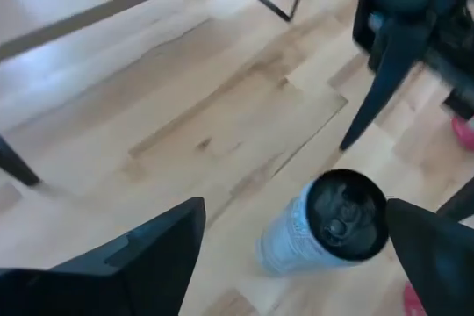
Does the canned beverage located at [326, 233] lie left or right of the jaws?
right
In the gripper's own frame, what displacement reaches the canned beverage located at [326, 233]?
2.2 centimetres to the right, then 3.8 centimetres down, then 4.1 centimetres forward
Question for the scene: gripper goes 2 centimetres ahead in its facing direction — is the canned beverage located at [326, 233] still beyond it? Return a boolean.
true
